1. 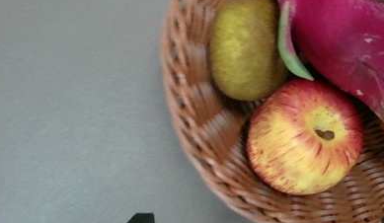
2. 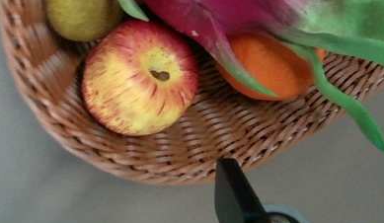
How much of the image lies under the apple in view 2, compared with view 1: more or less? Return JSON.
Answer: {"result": "more"}
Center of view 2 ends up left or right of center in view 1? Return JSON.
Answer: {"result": "right"}
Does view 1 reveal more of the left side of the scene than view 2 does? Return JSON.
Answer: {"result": "yes"}
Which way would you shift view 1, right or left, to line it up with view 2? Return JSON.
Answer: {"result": "left"}
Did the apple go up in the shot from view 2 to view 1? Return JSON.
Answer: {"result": "no"}
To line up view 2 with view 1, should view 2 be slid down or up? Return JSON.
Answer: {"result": "down"}
